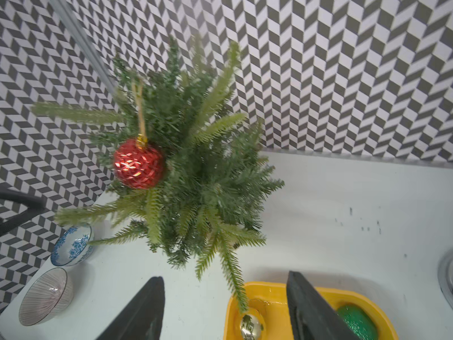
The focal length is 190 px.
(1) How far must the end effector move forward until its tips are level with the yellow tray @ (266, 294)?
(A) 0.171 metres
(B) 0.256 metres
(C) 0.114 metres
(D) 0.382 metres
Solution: A
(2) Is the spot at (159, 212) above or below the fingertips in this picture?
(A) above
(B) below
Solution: A
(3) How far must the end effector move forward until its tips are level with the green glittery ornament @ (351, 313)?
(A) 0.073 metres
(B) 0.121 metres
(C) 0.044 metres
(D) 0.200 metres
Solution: B
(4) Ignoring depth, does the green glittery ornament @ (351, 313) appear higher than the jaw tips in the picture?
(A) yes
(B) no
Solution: B
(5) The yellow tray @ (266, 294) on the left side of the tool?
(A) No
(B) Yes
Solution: A
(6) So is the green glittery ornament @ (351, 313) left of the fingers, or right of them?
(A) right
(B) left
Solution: A
